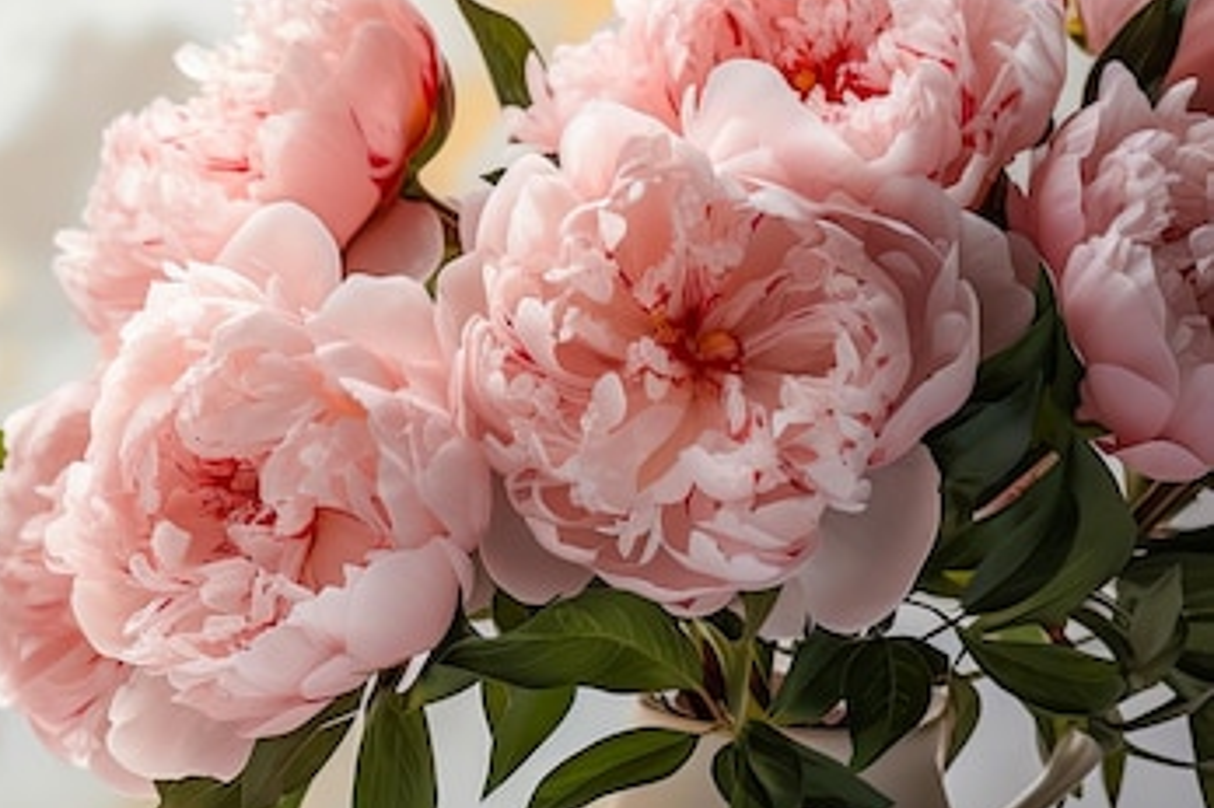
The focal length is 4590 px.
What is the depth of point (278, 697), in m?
1.21
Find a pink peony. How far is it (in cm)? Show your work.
Position in the image: (715, 372)
Edge pixels: (442, 316), (953, 407)
Apparent size = sqrt((953 - 442)^2 + (407 - 316)^2) = 519 px
Physical size ≈ 13.5 cm
Depth = focal length * physical size / apparent size = 4590 * 13.5 / 519 = 119.4 cm
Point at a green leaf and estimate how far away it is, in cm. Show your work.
Position in the image: (589, 648)
Edge pixels: (446, 652), (694, 645)
Apparent size = sqrt((694 - 446)^2 + (652 - 645)^2) = 248 px
Physical size ≈ 6.6 cm
Depth = focal length * physical size / apparent size = 4590 * 6.6 / 248 = 122.2 cm
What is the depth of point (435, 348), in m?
1.23
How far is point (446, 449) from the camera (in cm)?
119.9
